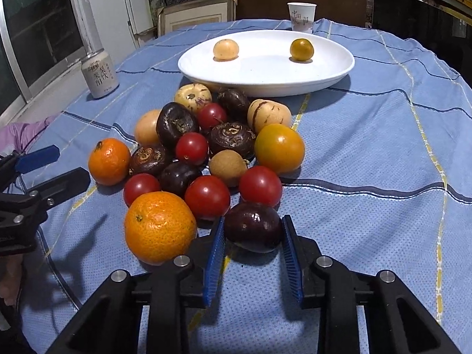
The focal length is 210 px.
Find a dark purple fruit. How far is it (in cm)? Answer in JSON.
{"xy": [251, 225], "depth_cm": 10.3}
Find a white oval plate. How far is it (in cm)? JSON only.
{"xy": [263, 70], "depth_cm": 28.5}
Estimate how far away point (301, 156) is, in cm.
15.1
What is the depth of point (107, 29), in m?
0.943
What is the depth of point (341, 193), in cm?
15.0
